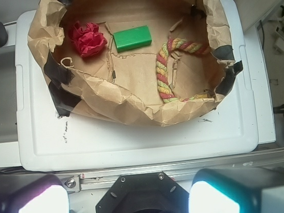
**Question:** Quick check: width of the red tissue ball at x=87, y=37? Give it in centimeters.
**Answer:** Approx. 4.7 cm

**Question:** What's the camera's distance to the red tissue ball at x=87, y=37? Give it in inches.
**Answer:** Approx. 10.1 in

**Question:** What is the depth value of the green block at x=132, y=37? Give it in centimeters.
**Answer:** Approx. 28.3 cm

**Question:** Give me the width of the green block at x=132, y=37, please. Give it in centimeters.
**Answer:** Approx. 3.5 cm

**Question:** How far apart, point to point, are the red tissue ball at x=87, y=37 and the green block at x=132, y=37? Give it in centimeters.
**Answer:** Approx. 7.7 cm

